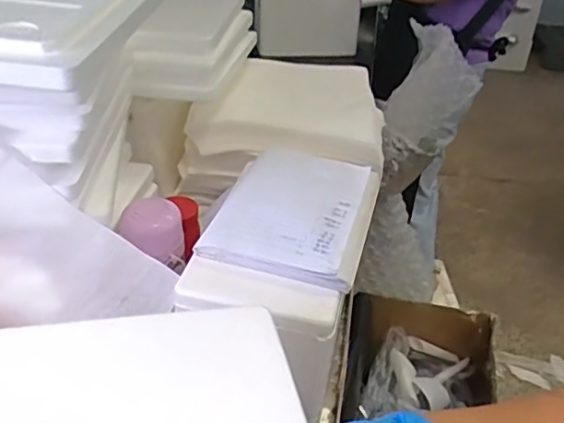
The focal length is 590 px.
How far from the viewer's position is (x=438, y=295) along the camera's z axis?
1.827m

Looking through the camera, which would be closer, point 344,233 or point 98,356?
point 98,356

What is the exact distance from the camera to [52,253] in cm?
53.9

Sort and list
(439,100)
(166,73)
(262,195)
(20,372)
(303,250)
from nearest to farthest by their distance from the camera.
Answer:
(20,372)
(303,250)
(262,195)
(166,73)
(439,100)

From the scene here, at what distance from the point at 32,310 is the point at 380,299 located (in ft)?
2.817

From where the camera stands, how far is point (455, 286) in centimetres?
194.7

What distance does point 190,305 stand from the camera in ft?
1.708

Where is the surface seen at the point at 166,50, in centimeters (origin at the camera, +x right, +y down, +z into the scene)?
(-14.1, -19.7, 72.4)

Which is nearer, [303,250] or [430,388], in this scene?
[303,250]

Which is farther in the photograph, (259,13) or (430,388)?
(259,13)

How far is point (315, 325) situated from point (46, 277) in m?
0.255

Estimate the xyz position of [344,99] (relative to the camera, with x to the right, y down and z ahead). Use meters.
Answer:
(0.096, -0.172, 0.908)

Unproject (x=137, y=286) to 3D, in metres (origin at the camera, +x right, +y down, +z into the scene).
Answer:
(-0.136, 0.071, 0.559)

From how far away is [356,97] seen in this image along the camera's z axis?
2.983 ft

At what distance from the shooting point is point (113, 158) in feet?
2.071

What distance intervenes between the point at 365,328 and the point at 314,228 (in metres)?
0.775

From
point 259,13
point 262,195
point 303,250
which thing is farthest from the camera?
point 259,13

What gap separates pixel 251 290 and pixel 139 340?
0.124 m

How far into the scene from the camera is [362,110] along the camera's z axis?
2.965ft

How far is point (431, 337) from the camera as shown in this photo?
1301 millimetres

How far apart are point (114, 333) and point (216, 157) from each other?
16.60 inches

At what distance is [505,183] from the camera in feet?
8.591

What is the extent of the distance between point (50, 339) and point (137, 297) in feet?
0.505
